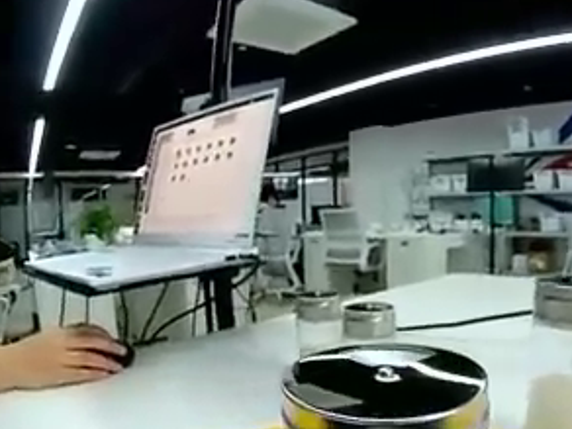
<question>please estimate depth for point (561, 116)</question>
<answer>4303mm</answer>
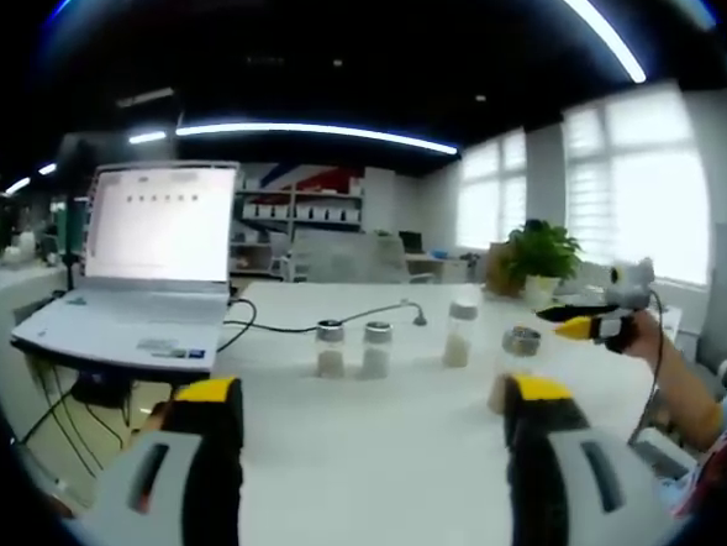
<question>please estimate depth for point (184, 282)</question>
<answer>374mm</answer>
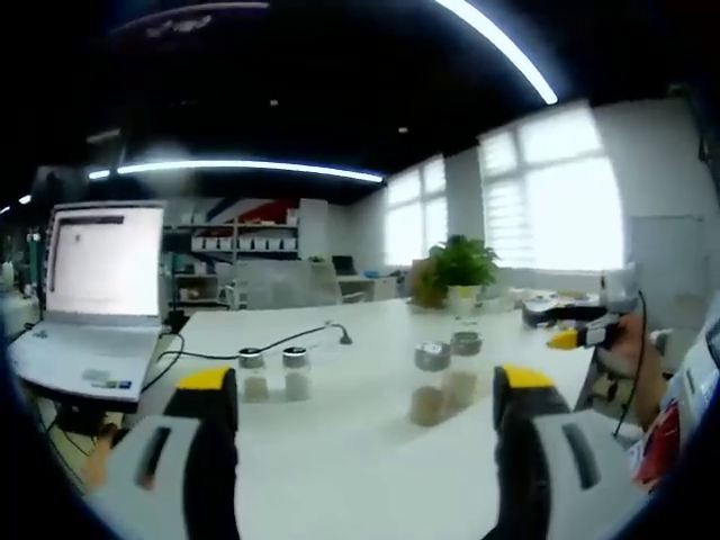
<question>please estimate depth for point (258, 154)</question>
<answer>3468mm</answer>
